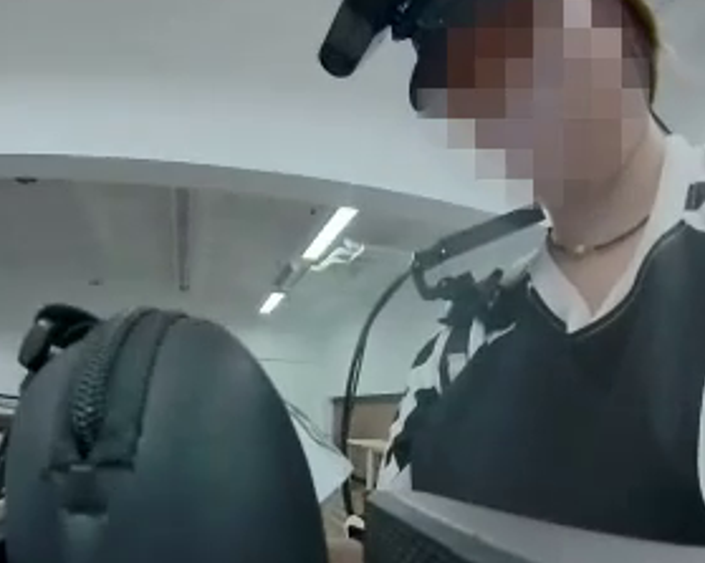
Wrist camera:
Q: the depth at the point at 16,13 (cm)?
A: 135.2 centimeters
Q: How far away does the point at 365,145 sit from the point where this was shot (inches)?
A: 73.8 inches
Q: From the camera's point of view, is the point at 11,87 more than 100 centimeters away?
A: yes
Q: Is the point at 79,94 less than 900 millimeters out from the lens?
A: no
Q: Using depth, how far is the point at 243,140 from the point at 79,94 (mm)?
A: 823 millimeters
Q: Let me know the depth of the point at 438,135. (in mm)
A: 2099 millimeters
